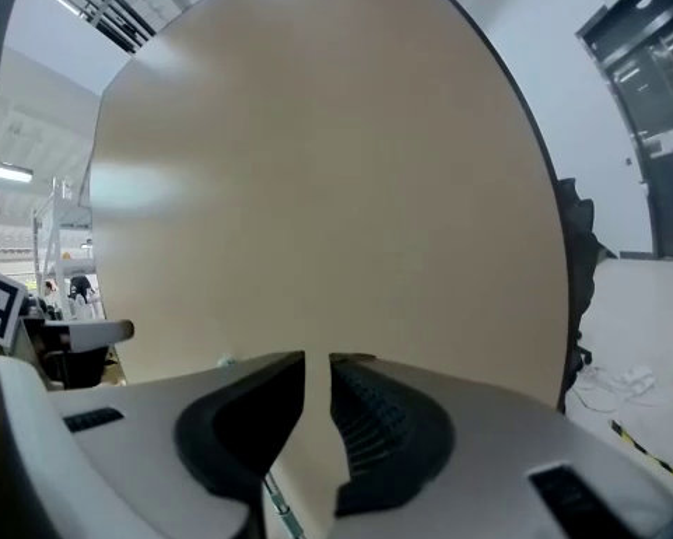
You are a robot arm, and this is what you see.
(1) Tell me the distance from the camera to the spot at pixel column 417, row 296.
Solution: 21.8 centimetres
(2) How do the spot at pixel column 231, row 133 and the spot at pixel column 514, row 263 compare, which is closer to the camera?
Solution: the spot at pixel column 514, row 263
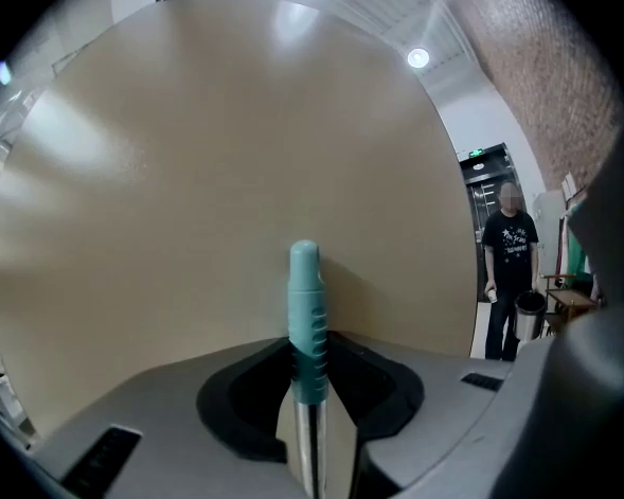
(3) Tell me the distance from the camera to the spot at pixel column 306, row 270.
Solution: 9.4 centimetres
